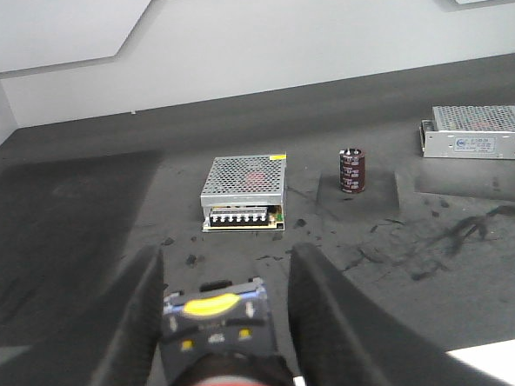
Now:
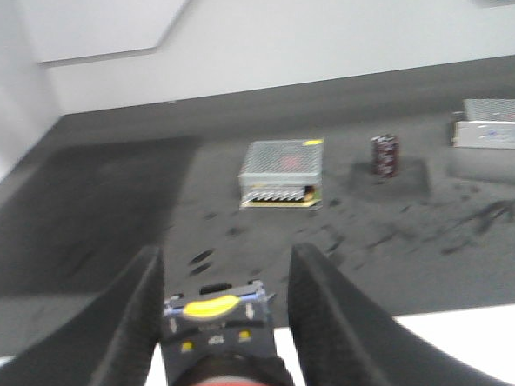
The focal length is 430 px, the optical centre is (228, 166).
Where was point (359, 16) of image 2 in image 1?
[324, 22]
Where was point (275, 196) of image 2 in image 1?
[238, 218]
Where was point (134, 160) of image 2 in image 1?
[89, 179]
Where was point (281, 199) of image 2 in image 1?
[244, 221]
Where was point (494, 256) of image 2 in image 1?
[468, 280]
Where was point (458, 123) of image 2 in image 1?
[426, 133]
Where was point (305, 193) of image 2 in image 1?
[270, 213]
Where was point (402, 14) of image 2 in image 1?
[367, 19]
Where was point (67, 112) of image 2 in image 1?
[19, 126]
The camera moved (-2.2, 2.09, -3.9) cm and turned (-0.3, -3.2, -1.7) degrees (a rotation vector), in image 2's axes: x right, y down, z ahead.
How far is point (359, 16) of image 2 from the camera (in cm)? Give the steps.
Match in image 1: (324, 22)
Lens distortion: small
With the camera's turn undone = (324, 22) rotated by (0.3, 3.2, 1.7) degrees = (354, 21)
Disparity in x = 354 − 359 = -5 px, too small to triangulate
Estimated depth ≈ 95.3 cm
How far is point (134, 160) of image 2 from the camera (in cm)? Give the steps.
Match in image 1: (89, 179)
Lens distortion: small
With the camera's turn undone = (89, 179) rotated by (0.3, 3.2, 1.7) degrees = (115, 173)
Disparity in x = 115 − 134 = -19 px
Pixels from centre = 115 − 228 = -113 px
Depth = (focal length × move right − pixels from centre × move ahead) / disparity = (430 × (-2.2) − (-113) × (-3.9)) / (-19) = (-946 − 440.7) / (-19) = -1386.7 / (-19) = 73.0 cm
